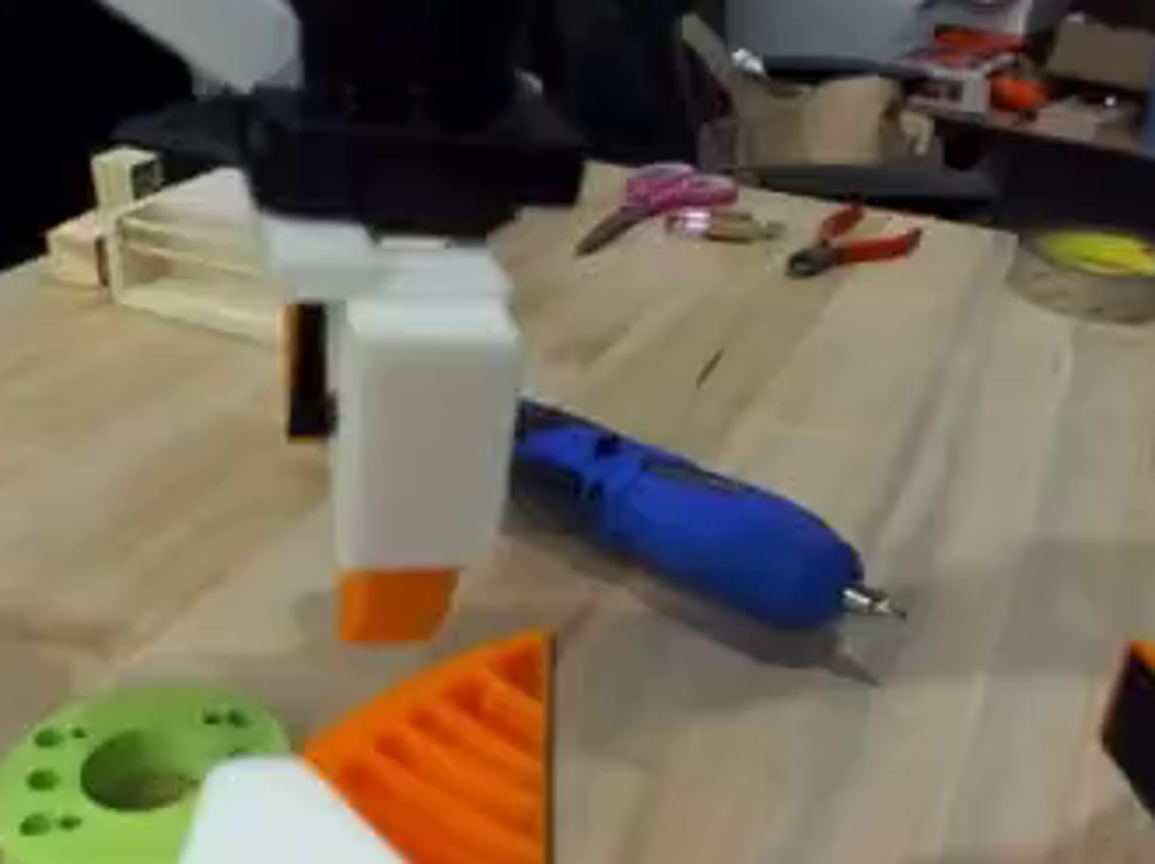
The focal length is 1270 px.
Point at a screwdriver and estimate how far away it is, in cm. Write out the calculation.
Position in the image: (701, 529)
Endpoints: (682, 584), (726, 481)
Size in pixels = sqrt((726 - 682)^2 + (584 - 481)^2) = 112 px
Real size ≈ 4.3 cm
Distance = focal length * real size / size in pixels = 1270 * 4.3 / 112 = 48.8 cm
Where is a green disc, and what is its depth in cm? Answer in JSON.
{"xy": [96, 785], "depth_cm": 38.7}
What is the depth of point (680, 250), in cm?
84.9
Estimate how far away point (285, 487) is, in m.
0.563
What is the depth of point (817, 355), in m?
0.711
